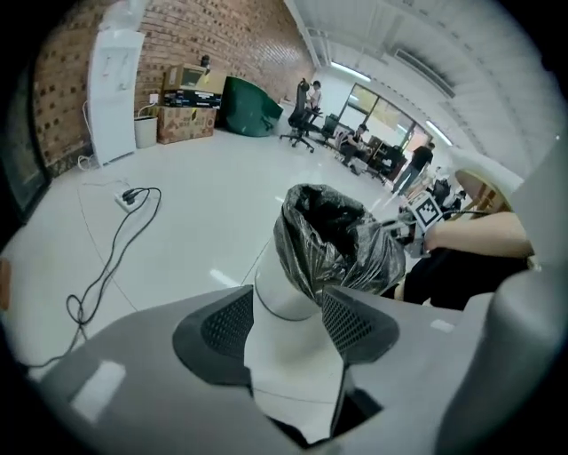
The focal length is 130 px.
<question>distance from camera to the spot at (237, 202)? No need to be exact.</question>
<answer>62 centimeters</answer>
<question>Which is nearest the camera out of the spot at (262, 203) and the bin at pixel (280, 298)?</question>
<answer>the bin at pixel (280, 298)</answer>
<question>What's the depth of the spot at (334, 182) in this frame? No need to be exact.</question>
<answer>141 centimeters</answer>
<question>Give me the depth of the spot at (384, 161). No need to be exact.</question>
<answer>296 centimeters</answer>
